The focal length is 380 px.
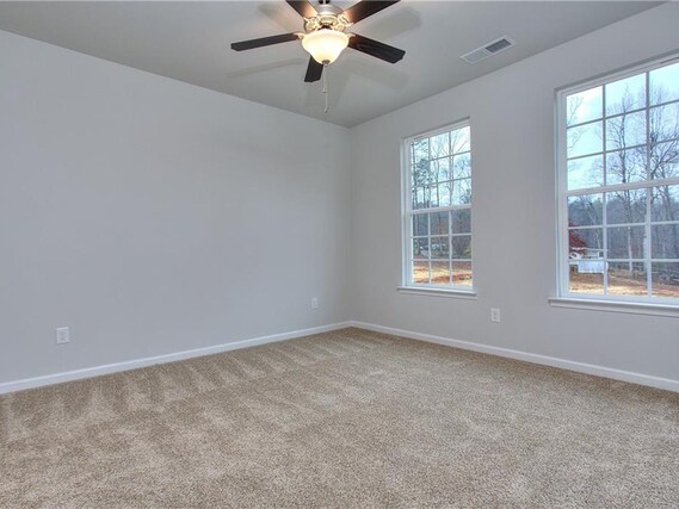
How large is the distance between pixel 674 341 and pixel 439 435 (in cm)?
191

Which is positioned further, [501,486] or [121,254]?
[121,254]

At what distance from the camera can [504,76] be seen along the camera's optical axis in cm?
355

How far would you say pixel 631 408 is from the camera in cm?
244

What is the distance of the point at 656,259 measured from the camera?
284 cm

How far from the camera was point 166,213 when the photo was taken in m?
3.47

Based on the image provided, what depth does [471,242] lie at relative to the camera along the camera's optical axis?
3.86 meters

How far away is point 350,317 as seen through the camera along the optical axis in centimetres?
507

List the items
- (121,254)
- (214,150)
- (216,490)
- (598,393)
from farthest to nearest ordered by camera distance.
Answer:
(214,150) → (121,254) → (598,393) → (216,490)

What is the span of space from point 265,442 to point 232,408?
55cm

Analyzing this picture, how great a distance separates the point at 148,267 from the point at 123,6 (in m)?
2.01

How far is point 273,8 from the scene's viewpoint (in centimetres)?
253

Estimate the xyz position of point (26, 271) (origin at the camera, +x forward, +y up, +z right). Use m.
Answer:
(2.77, -0.13, -2.37)

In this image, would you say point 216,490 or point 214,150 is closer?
point 216,490

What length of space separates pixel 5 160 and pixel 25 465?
2.18m

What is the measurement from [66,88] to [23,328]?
191cm

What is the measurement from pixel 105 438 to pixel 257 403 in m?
0.88

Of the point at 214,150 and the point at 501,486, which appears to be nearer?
the point at 501,486

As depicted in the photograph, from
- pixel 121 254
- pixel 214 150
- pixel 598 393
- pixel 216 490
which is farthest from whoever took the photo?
pixel 214 150

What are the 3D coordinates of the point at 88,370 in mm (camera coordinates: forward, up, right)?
(3025, -954, -2068)

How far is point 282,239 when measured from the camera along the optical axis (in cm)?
435

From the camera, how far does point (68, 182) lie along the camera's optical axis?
2.95 metres

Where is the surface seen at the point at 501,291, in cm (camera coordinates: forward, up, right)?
(362, -35, 152)
